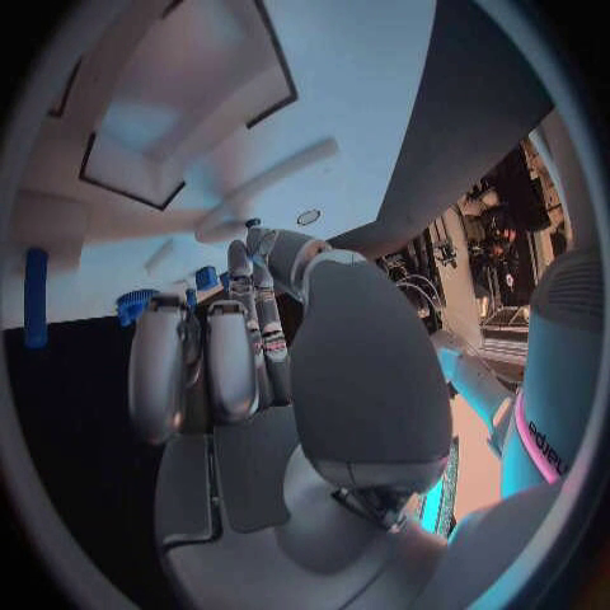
what depth is pixel <179, 242> at
Options: 18.9 cm | 11.4 cm
-> 11.4 cm
Pixel <338, 192> to pixel <179, 242>, how far?
Options: 13.4 cm | 7.9 cm
-> 13.4 cm
Estimate how far from the lens pixel <258, 200> is.
Options: 2.4 cm | 10.6 cm | 5.0 cm | 22.2 cm
-> 10.6 cm
By how much does the camera's distance to pixel <338, 192> exceed its distance to pixel <346, 168>?
Options: 6.7 cm | 2.6 cm | 10.9 cm | 4.2 cm
-> 2.6 cm
Work out how far pixel <393, 187> is from pixel <258, 200>.
Options: 23.6 cm | 40.3 cm | 13.8 cm
-> 13.8 cm
Estimate the true distance between pixel <362, 217> and pixel <346, 168>.
Options: 10.8 cm | 39.2 cm | 16.6 cm | 25.5 cm
-> 10.8 cm
Estimate how far from the lens pixel <362, 217> is.
Options: 12.6 cm | 51.4 cm | 32.2 cm | 20.2 cm
-> 20.2 cm
What distance separates pixel <249, 195> from the camera?
Options: 9.8 cm | 4.8 cm | 19.9 cm | 2.4 cm
-> 9.8 cm
